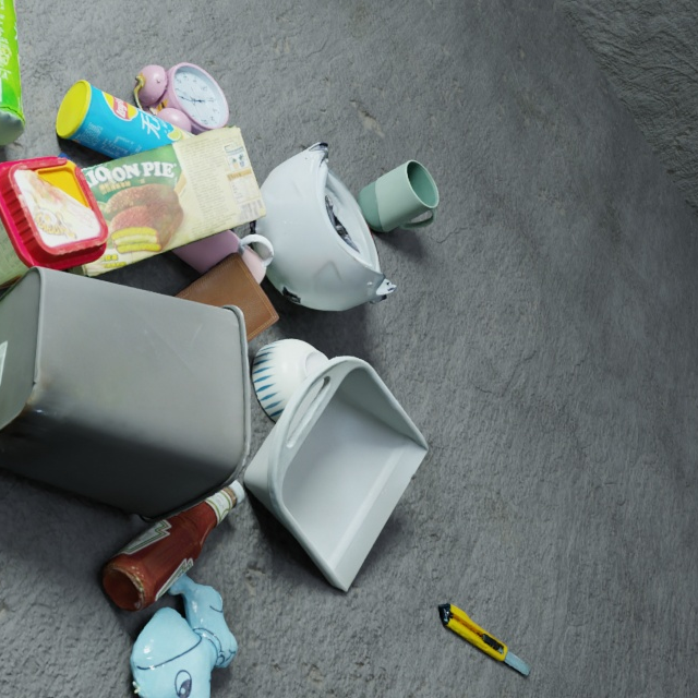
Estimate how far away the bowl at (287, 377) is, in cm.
127.8
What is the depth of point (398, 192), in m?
1.553
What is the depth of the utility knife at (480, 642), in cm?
139.4
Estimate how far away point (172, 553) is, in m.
1.015
